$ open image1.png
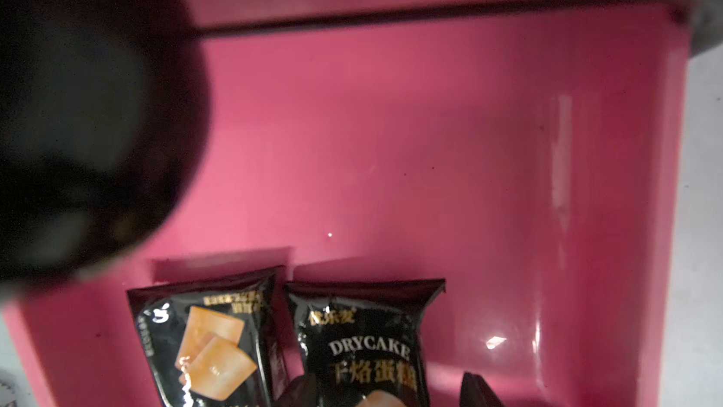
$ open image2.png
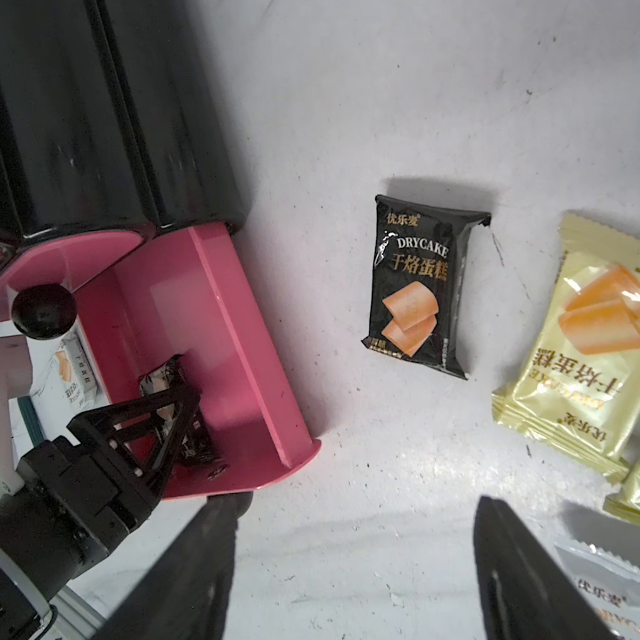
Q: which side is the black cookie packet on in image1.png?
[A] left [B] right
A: [A]
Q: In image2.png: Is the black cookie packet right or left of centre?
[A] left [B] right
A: [B]
